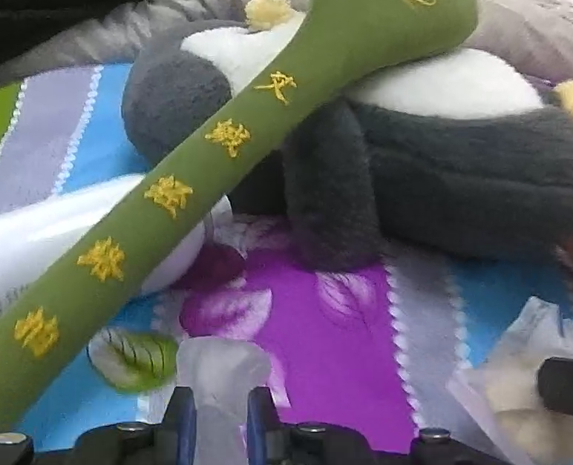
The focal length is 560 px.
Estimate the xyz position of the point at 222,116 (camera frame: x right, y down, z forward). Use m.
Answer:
(-0.027, -0.050, 0.235)

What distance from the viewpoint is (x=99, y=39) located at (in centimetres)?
45.6

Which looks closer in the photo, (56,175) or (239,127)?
(239,127)

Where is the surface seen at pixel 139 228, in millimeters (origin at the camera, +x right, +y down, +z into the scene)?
(-55, -2, 203)

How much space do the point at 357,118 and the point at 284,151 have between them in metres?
0.042

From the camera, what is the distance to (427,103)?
0.271 meters

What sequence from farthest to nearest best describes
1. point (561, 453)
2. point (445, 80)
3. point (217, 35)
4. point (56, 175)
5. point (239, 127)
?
point (56, 175) → point (217, 35) → point (445, 80) → point (239, 127) → point (561, 453)

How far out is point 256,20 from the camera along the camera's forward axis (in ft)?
1.025

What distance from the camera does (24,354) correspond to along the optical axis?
0.564ft

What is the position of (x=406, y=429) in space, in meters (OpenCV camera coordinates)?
(0.052, 0.081, 0.219)

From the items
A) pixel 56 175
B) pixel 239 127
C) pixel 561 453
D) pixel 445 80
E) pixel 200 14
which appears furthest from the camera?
pixel 200 14

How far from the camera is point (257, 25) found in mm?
313

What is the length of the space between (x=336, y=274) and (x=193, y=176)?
106 millimetres

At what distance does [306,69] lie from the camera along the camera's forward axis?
0.257 metres

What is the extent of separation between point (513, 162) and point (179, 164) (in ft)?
0.498

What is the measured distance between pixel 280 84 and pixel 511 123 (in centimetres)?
11.3

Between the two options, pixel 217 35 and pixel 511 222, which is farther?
pixel 217 35

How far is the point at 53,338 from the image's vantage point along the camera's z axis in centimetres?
17.8

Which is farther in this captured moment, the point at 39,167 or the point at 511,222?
the point at 39,167

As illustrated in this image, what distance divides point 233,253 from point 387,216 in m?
0.084

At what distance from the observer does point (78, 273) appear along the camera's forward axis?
0.189 m

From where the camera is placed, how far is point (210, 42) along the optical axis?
30.0 cm

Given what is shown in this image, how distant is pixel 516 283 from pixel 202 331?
7.09 inches
